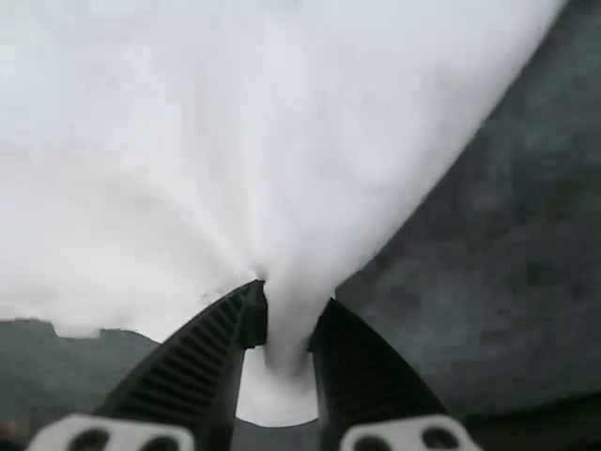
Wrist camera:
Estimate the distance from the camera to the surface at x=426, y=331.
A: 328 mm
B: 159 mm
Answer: B
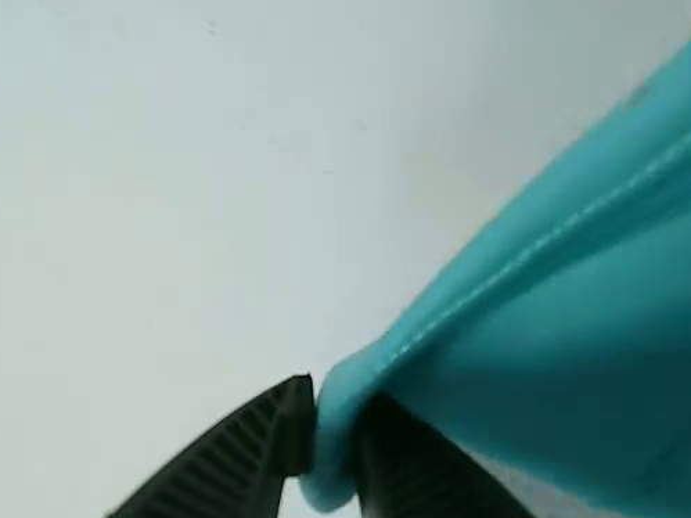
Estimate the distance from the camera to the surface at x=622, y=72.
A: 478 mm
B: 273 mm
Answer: B
